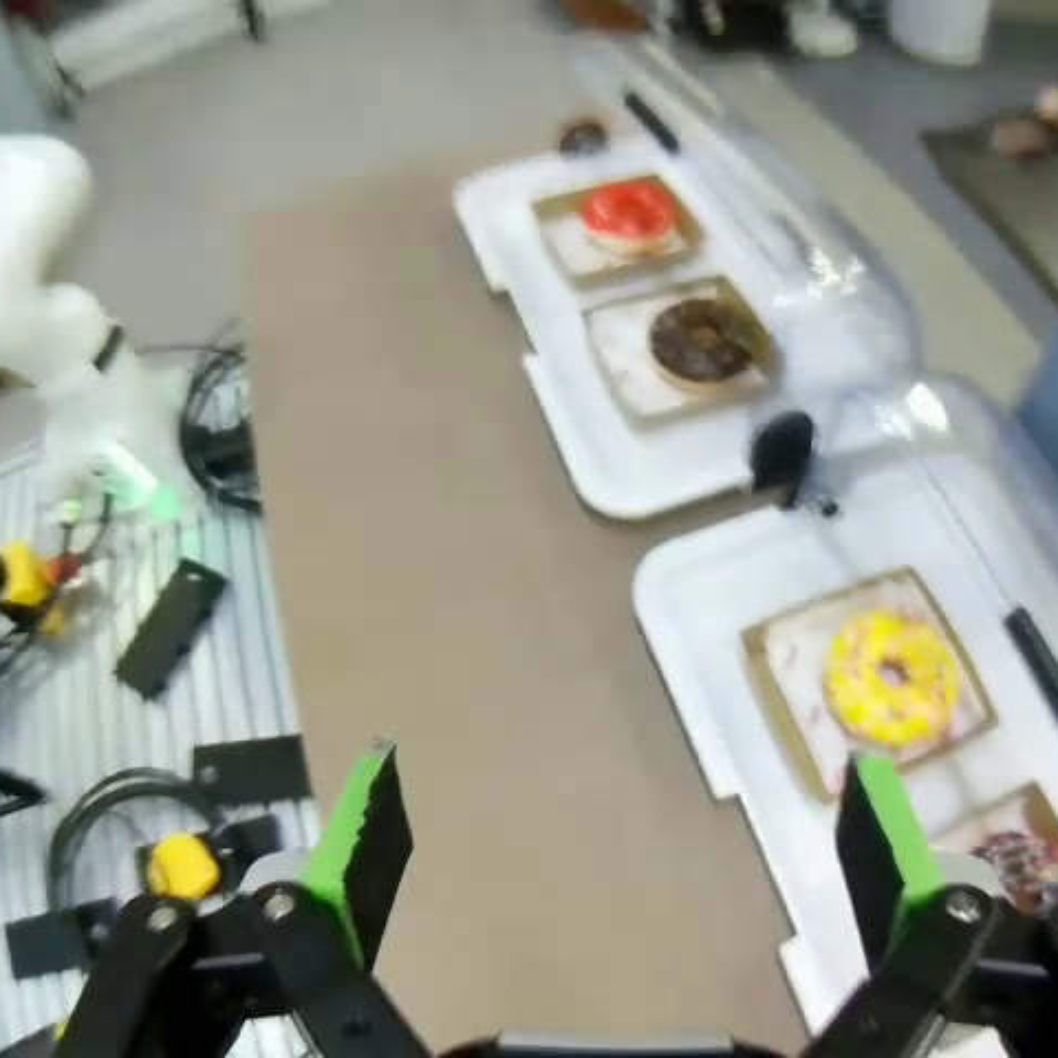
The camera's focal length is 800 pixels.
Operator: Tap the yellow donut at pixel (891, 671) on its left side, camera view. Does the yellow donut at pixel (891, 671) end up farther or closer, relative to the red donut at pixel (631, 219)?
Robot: farther
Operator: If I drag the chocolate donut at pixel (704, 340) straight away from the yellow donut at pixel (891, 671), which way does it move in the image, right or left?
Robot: left
